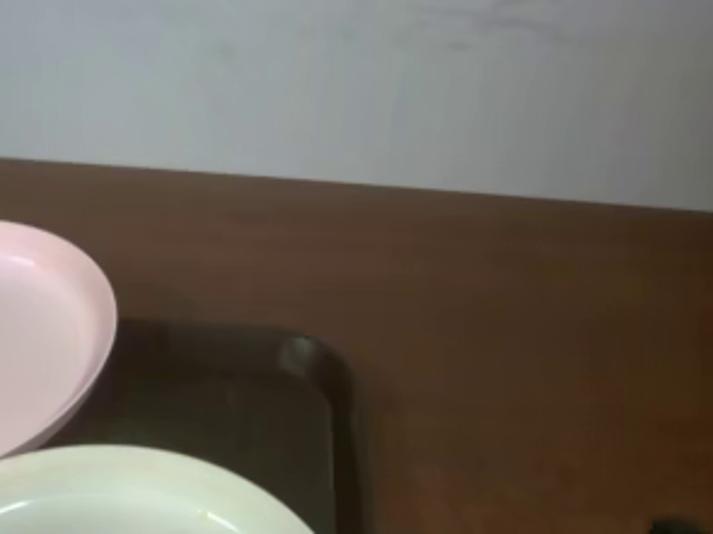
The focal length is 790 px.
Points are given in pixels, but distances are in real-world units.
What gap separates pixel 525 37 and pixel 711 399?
288mm

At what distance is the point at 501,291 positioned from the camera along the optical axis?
1.658ft

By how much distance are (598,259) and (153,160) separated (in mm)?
342

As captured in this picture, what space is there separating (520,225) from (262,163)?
204mm

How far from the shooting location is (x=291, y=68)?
589 mm

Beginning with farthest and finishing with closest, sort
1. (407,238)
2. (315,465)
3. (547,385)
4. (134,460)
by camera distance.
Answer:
(407,238) > (547,385) > (315,465) > (134,460)

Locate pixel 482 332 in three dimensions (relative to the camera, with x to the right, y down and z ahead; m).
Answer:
(0.070, 0.037, 0.463)

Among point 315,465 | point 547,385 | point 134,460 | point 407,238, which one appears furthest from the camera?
point 407,238

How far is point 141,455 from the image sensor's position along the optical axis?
30.4 cm

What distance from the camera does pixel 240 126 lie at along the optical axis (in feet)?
1.996

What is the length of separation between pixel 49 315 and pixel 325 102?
0.292 meters

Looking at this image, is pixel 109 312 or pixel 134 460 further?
pixel 109 312

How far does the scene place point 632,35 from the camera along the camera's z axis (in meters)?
0.587

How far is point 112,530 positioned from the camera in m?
0.292

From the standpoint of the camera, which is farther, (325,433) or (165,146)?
(165,146)

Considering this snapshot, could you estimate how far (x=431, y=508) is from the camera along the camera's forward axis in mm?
337

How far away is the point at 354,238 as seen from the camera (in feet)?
1.800

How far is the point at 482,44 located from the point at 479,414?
0.304m

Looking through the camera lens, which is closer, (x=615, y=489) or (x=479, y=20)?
(x=615, y=489)

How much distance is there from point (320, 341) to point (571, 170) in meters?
0.312

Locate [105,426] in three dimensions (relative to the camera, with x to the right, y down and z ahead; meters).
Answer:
(-0.117, 0.074, 0.352)

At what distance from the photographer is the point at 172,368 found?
0.394 meters

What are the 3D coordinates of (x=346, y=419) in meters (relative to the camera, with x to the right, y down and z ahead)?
(-0.006, 0.073, 0.377)
